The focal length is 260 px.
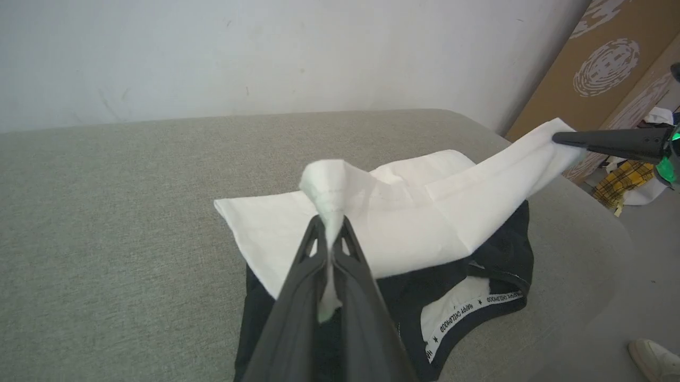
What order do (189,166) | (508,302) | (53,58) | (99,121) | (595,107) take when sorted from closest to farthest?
(508,302), (189,166), (53,58), (99,121), (595,107)

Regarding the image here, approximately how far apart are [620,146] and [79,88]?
751 mm

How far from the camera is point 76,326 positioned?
177 mm

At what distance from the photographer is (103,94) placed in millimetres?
461

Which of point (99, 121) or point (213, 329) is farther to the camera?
point (99, 121)

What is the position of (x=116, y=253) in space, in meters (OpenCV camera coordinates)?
(-0.188, 0.057, 0.216)

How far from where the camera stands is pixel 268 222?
0.777 ft

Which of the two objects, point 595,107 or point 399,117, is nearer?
point 399,117

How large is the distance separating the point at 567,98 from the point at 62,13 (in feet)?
4.06

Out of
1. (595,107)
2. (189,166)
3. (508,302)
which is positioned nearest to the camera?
(508,302)

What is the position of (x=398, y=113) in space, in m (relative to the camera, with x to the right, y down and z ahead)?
(0.127, -0.152, 0.546)

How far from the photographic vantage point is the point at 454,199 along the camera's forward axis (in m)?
0.22

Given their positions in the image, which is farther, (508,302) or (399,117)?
(399,117)

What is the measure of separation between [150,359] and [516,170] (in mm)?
336

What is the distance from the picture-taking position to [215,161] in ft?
1.07

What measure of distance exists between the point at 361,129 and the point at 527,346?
36.0 cm

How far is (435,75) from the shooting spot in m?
0.76

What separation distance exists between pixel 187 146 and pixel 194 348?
0.25 metres

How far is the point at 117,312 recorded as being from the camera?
187mm

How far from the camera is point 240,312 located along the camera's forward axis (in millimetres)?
206

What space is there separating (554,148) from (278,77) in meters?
0.52

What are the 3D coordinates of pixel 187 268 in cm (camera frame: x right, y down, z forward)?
(-12.6, 7.0, 21.8)

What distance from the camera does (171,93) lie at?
50.9cm
